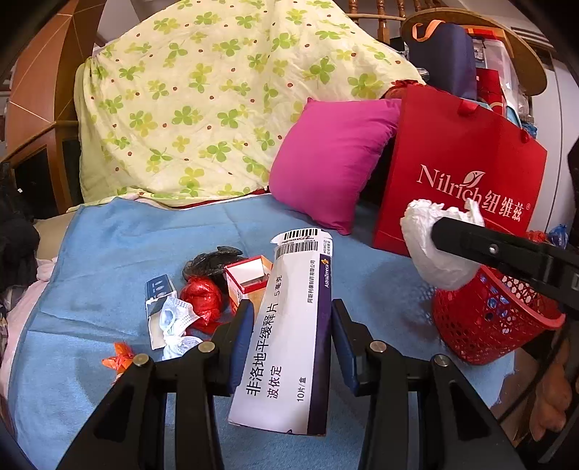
From where the camera sits, does the black bag at (214, 260) lie nearer than the orange scrap at (118, 357)?
Answer:
nope
quick q: the blue blanket at (126, 253) farther from cam than the red shopping bag at (460, 180)?
Answer:
yep
Tell me by how much the red crumpled wrapper at (203, 300) is farther from the camera than the face mask at (173, 318). Tell me briefly.
Answer:
I'd say 4.6 cm.
Depth reading at the spot at (202, 115)? Tell me briefly.
Answer:
It's roughly 77.0 cm from the lens.
Which lies at a shorter distance from the camera: the clover-patterned quilt at (216, 108) or the spot at (334, 314)? Tell me briefly.
Answer:
the spot at (334, 314)
Which object has the greater depth, the spot at (299, 66) or the pink pillow at (333, 162)? Tell me briefly.
Answer:
The spot at (299, 66), it's more distant.
